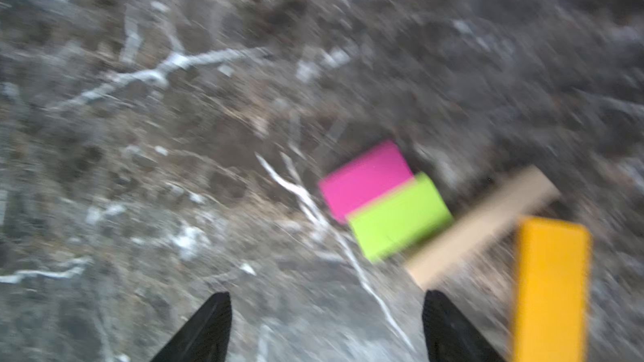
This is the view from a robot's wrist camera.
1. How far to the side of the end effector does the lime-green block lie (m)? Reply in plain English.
The left/right displacement of the lime-green block relative to the tool tip is 0.043 meters right.
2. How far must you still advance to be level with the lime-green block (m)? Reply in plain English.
The approach depth from the fingertips to the lime-green block is about 0.079 meters.
